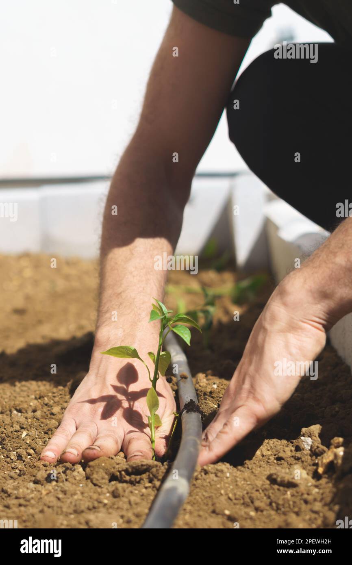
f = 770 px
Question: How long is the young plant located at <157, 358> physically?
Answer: Approximately 150mm.

